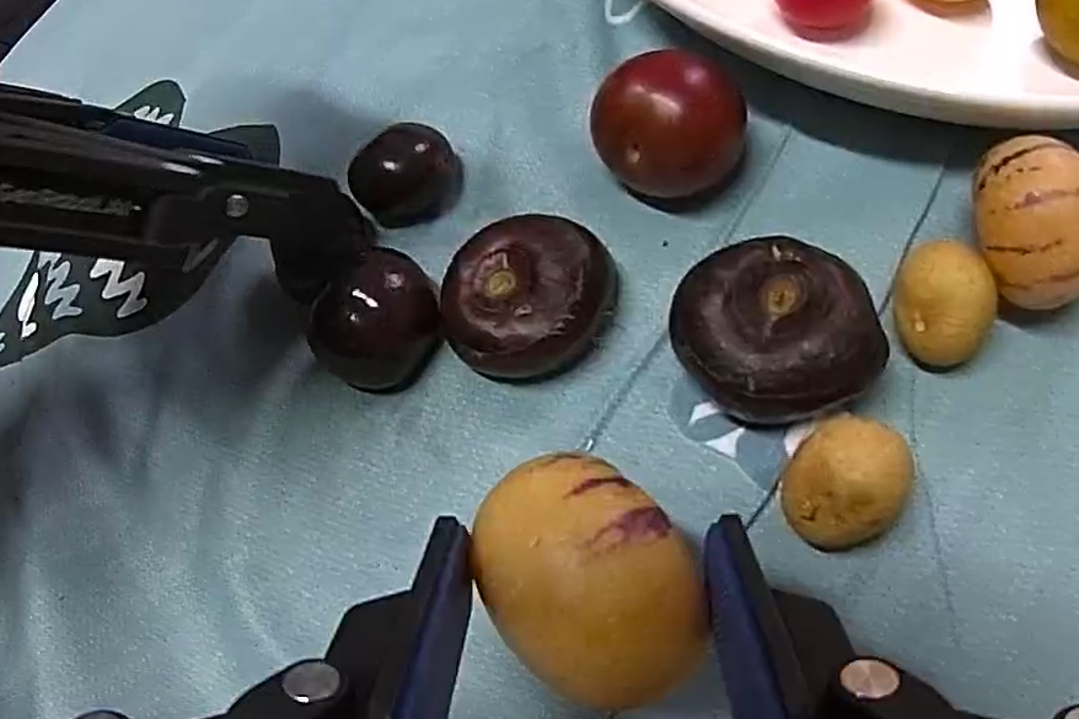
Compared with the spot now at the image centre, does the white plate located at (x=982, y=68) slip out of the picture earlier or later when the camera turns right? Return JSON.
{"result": "later"}

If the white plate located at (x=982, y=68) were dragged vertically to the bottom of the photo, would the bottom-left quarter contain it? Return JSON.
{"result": "no"}

